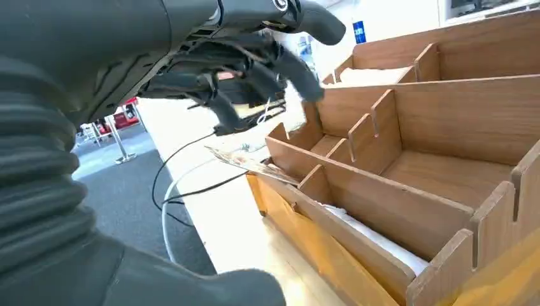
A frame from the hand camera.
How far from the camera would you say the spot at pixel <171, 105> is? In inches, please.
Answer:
62.5 in
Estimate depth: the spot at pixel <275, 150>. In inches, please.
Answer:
10.3 in
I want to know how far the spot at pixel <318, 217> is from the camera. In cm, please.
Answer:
16.4 cm
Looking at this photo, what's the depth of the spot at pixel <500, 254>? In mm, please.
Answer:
114 mm
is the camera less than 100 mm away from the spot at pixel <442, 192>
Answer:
no
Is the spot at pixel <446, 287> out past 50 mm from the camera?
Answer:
yes
